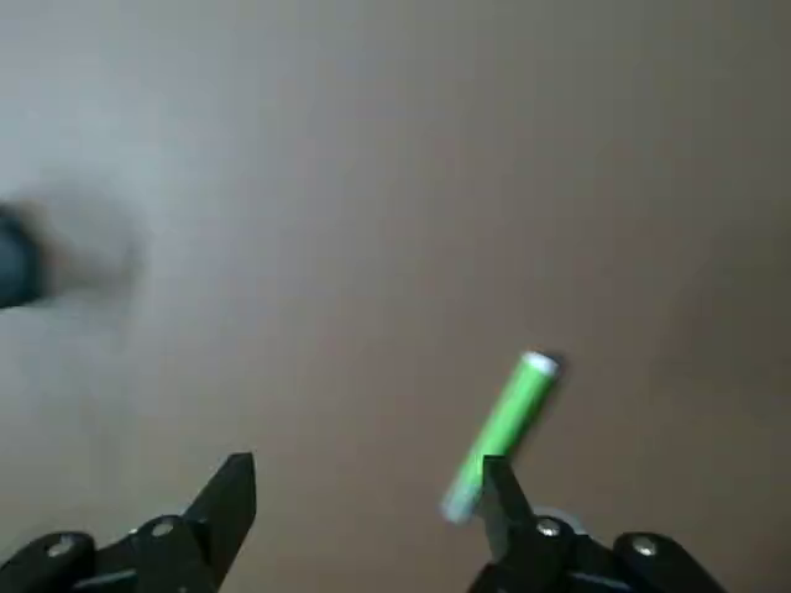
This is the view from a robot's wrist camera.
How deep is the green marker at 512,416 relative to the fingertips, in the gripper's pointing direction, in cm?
~13.9 cm
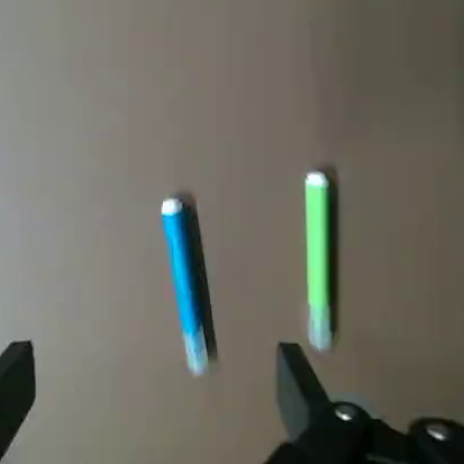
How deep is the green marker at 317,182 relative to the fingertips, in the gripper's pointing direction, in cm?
~14.1 cm
